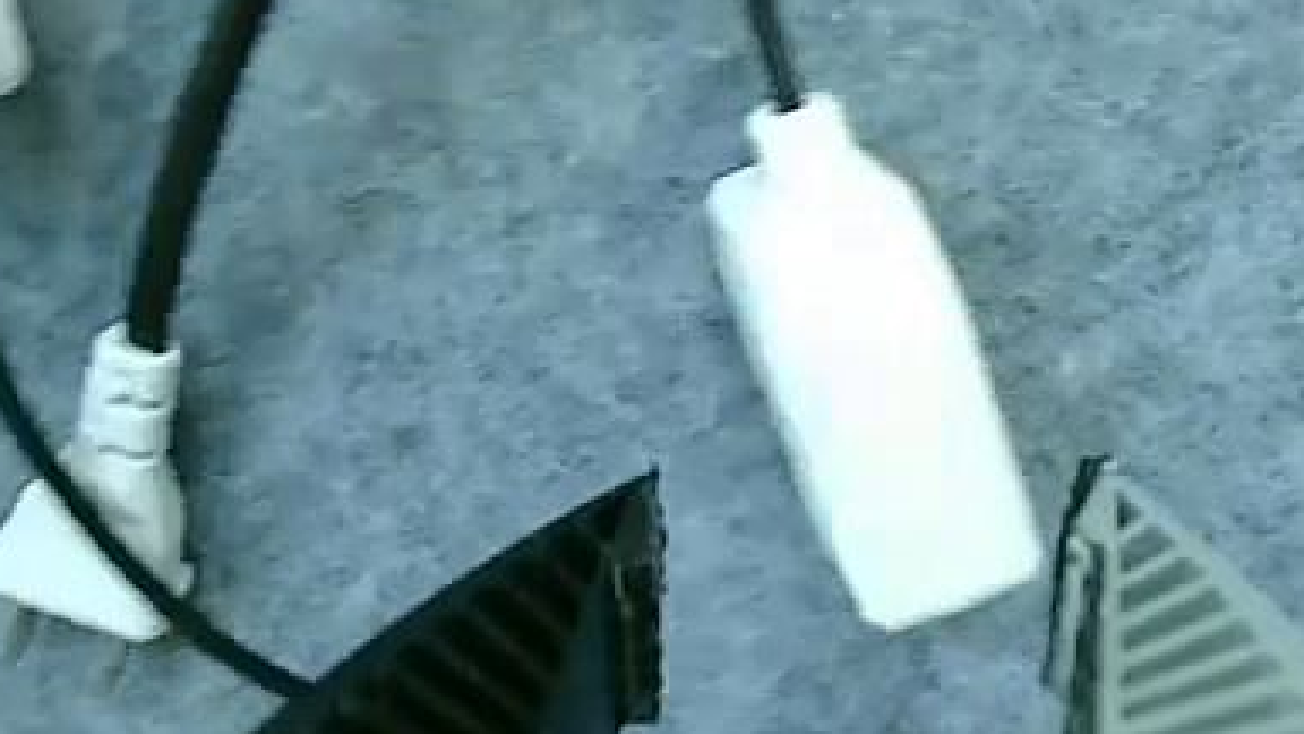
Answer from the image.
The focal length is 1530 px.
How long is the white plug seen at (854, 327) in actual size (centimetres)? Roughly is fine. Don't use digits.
Six centimetres

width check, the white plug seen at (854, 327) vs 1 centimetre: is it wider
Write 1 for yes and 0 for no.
1

